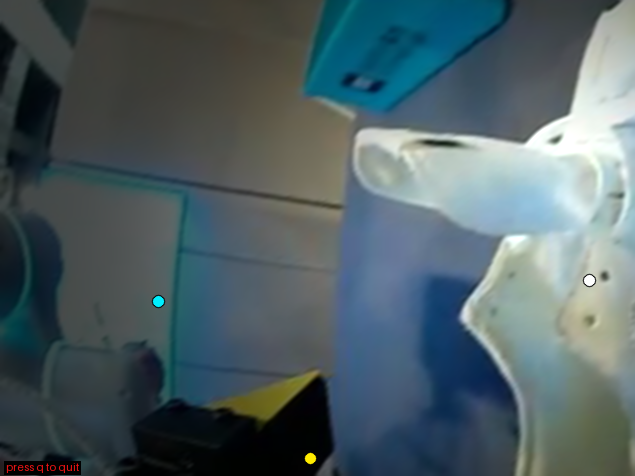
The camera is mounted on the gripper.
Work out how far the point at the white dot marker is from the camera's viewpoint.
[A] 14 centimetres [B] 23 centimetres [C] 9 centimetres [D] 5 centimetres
[A] 14 centimetres
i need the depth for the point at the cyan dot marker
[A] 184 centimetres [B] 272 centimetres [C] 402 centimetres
[A] 184 centimetres
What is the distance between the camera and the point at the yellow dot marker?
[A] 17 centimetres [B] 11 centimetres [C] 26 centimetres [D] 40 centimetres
[B] 11 centimetres
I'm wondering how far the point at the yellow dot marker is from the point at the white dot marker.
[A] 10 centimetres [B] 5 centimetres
[A] 10 centimetres
